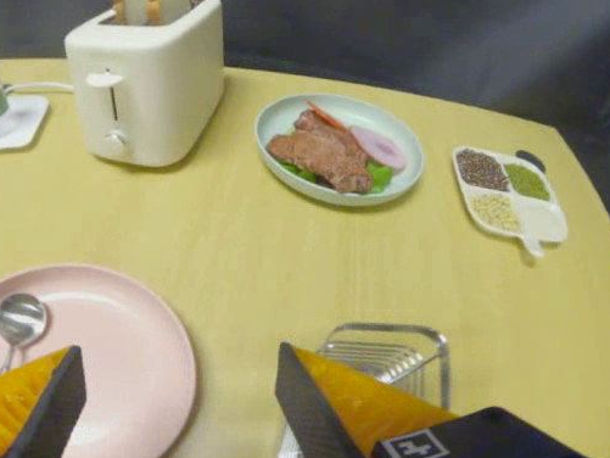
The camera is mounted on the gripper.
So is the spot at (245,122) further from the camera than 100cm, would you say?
No.
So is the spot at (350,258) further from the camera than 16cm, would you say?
Yes.
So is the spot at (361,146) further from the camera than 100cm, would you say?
No.
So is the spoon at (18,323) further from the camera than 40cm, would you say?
No.
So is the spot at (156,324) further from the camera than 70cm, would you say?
No.
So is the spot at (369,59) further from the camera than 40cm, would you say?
Yes.
